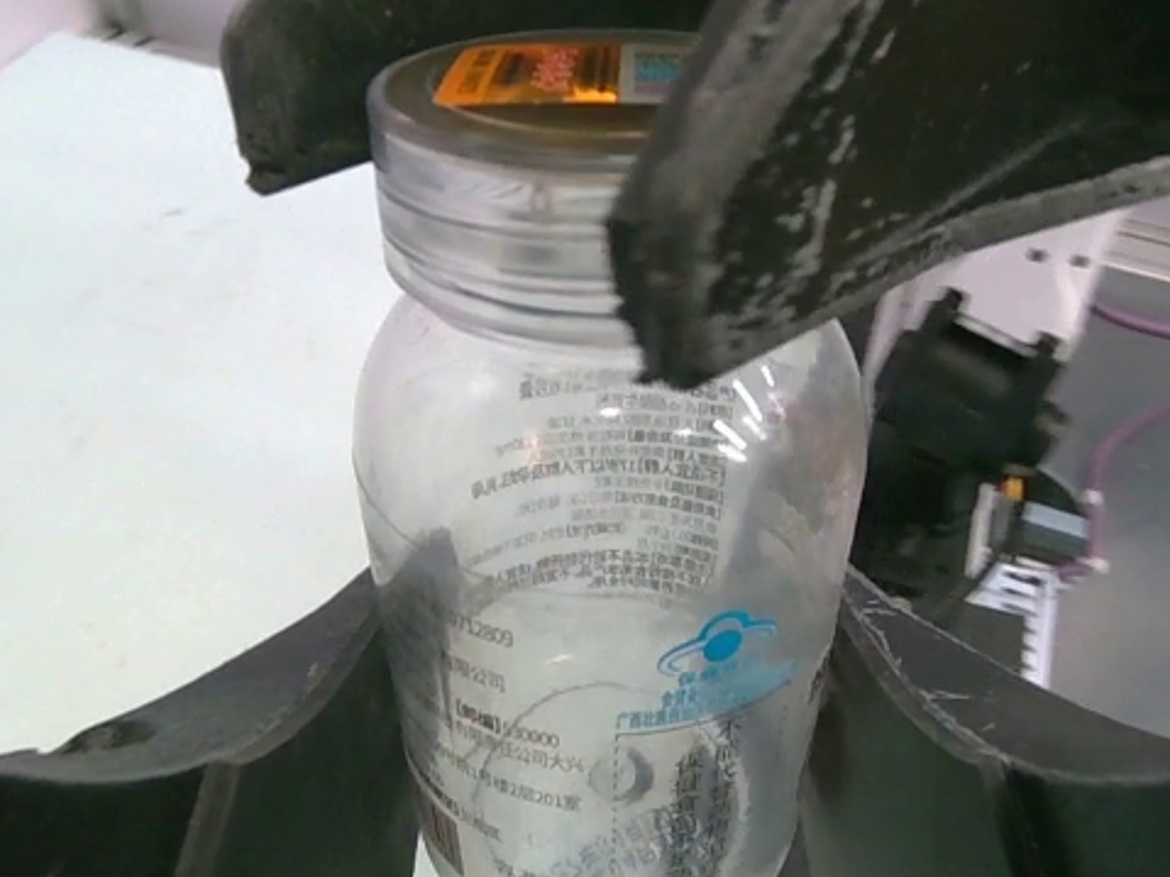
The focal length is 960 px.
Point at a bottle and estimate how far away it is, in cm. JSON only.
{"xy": [611, 553], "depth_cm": 8.6}
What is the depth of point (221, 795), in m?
0.066
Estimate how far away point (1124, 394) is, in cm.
63.7
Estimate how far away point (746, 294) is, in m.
0.064
